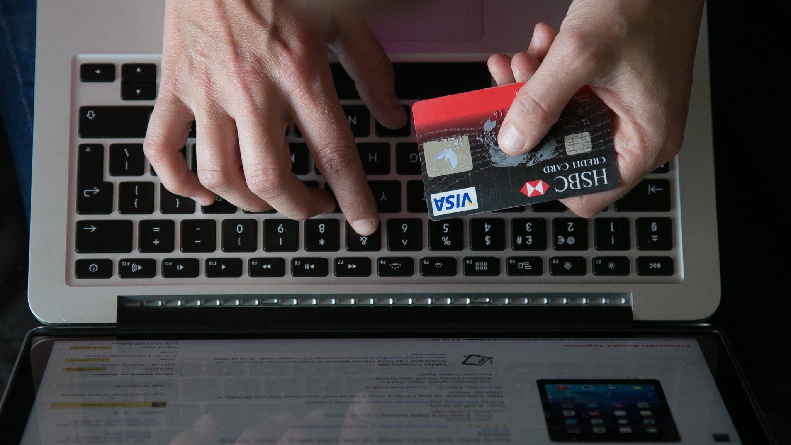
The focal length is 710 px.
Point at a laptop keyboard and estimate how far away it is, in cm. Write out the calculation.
Pixel: (327, 245)
Endpoints: (71, 184), (679, 241)
Apparent span = √((679 − 71)² + (241 − 184)²) = 611 px
Physical span ≈ 29.2 cm
Depth = focal length × physical span / apparent span = 710 × 29.2 / 611 = 33.9 cm
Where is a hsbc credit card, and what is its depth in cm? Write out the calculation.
Pixel: (504, 174)
Endpoints: (420, 155), (613, 150)
Apparent span = √((613 − 420)² + (155 − 150)²) = 193 px
Physical span ≈ 8.2 cm
Depth = focal length × physical span / apparent span = 710 × 8.2 / 193 = 30.2 cm
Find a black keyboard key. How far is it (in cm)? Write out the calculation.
Pixel: (92, 181)
Endpoints: (89, 144), (95, 214)
Apparent span = √((95 − 89)² + (214 − 144)²) = 70 px
Physical span ≈ 3.3 cm
Depth = focal length × physical span / apparent span = 710 × 3.3 / 70 = 33.5 cm
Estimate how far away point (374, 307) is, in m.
0.341
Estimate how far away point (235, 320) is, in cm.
33.9
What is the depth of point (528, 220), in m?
0.339
